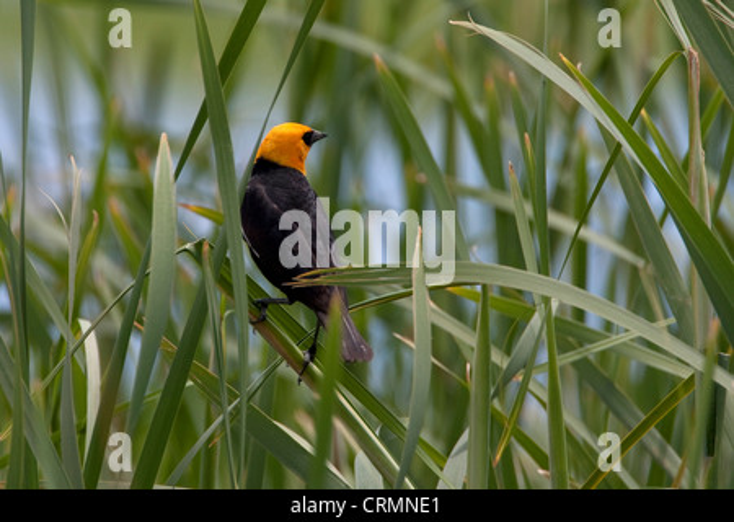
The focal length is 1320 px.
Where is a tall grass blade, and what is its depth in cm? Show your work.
Position in the image: (157, 278)
Endpoints: (134, 431), (167, 137)
Apparent span = √((167 - 134)² + (431 - 137)²) = 296 px
Real span ≈ 22.0 cm
Distance from the camera = focal length × real span / apparent span = 1320 × 22.0 / 296 = 98.1 cm
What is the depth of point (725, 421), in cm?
110.3
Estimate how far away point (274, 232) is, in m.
1.244
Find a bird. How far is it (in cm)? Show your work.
Position in the image: (269, 234)
Endpoints: (266, 136), (348, 361)
Apparent span = √((348 - 266)² + (361 - 136)²) = 239 px
Real span ≈ 22.8 cm
Distance from the camera = focal length × real span / apparent span = 1320 × 22.8 / 239 = 125.9 cm
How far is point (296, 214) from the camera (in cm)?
124.1
